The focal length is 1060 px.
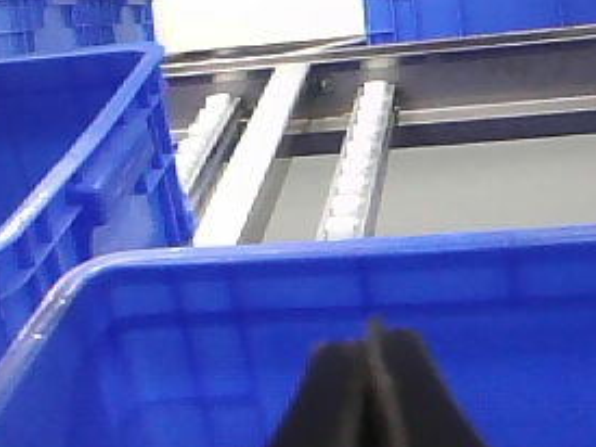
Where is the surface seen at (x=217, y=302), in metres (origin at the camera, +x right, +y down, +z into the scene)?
(-0.039, 0.038, 0.526)

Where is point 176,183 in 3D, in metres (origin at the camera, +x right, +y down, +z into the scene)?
(-0.095, -0.032, 0.839)

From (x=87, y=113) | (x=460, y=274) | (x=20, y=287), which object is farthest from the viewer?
(x=87, y=113)

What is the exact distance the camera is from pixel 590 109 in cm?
112.6

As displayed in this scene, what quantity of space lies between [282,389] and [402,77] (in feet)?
2.24

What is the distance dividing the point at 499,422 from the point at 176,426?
0.541 ft

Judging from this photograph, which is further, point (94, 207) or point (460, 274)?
point (94, 207)

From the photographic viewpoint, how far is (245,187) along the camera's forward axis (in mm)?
928

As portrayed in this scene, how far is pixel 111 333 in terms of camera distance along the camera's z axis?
21.17 inches

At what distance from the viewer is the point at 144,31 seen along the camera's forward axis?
2035mm

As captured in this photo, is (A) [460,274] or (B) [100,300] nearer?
(A) [460,274]

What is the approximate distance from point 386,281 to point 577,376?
0.337ft

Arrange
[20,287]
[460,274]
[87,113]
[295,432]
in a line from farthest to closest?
[87,113] > [20,287] > [460,274] > [295,432]

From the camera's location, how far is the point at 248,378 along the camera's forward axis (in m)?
0.55

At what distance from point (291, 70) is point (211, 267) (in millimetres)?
694

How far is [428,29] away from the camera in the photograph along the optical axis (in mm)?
1523

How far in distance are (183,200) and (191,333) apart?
12.66 inches

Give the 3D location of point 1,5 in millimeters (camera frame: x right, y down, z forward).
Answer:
(-443, -326, 1598)

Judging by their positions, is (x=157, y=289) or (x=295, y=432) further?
(x=157, y=289)

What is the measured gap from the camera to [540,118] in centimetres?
113.6

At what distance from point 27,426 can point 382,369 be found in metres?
0.38

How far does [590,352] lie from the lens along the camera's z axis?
1.659ft

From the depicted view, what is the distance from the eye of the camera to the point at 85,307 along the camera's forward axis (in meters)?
0.52
